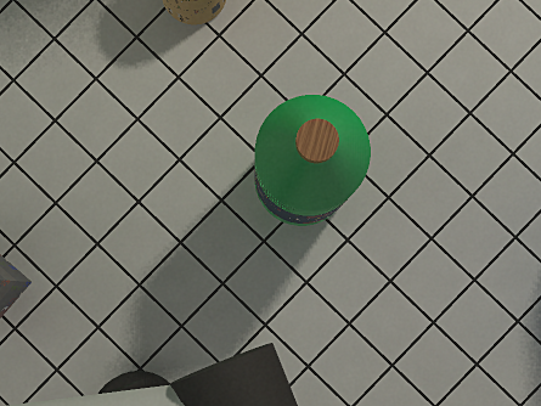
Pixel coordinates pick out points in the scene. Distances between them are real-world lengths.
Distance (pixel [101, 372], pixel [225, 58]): 0.32 metres
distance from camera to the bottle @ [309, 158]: 0.94 metres
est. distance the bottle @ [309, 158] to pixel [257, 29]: 0.35 metres
